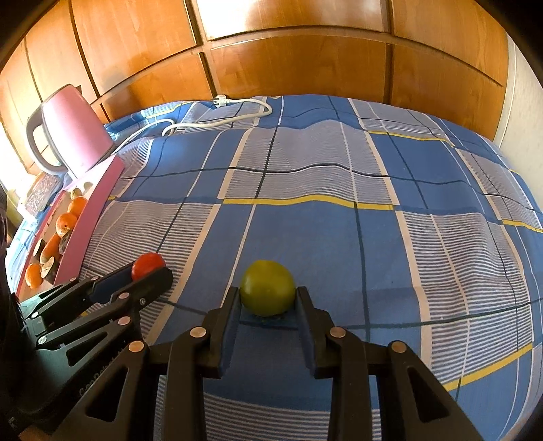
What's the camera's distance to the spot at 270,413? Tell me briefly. From the lens, the spot at 270,413 is about 0.084 m away.
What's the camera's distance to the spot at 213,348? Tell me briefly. From the lens, the spot at 213,348 is about 0.070 m away.
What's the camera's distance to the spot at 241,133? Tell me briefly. From the lens, the spot at 241,133 is about 0.255 m away.
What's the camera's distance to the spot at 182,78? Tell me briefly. From the lens, the spot at 182,78 is about 0.348 m away.
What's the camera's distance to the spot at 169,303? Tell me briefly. From the lens, the spot at 169,303 is about 0.134 m away.
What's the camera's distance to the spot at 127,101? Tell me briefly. From the lens, the spot at 127,101 is about 0.387 m away.
